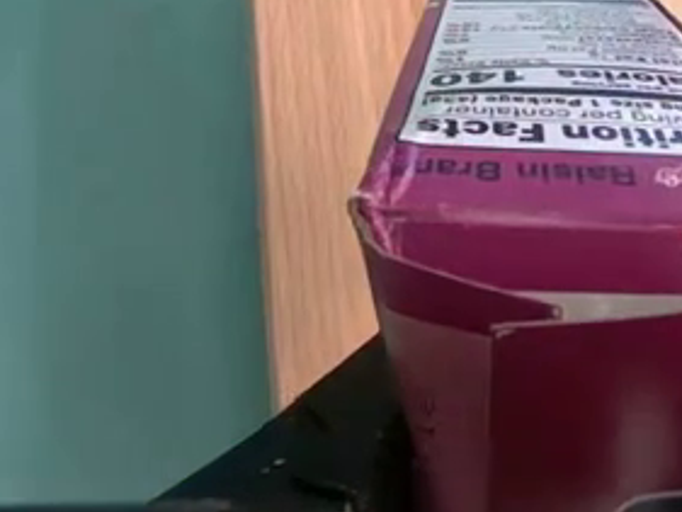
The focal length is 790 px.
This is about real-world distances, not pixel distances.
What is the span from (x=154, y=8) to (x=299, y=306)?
0.353 feet

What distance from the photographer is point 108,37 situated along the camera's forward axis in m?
0.247

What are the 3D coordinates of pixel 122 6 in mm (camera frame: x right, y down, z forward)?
(-64, -75, 248)

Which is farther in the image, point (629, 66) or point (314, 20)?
point (314, 20)

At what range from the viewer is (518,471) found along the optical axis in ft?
0.209

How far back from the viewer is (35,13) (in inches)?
9.53

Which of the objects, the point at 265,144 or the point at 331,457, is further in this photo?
the point at 265,144

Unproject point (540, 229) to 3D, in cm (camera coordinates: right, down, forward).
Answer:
(1.4, -0.2, 5.5)

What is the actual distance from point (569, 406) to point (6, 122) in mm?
214

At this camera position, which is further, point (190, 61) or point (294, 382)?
point (190, 61)

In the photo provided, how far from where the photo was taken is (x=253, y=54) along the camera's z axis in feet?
0.700

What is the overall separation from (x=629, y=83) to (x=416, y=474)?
1.68 inches

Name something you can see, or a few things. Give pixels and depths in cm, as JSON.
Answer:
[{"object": "light-wood shelf", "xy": [321, 98], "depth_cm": 21.5}, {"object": "pink Raisin Bran cereal box", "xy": [588, 241], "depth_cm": 5.5}]

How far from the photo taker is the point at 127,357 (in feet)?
0.786

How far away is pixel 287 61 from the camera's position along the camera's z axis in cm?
21.4

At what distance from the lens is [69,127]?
24.2 cm

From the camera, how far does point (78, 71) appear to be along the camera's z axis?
244mm

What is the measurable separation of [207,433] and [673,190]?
0.205 meters
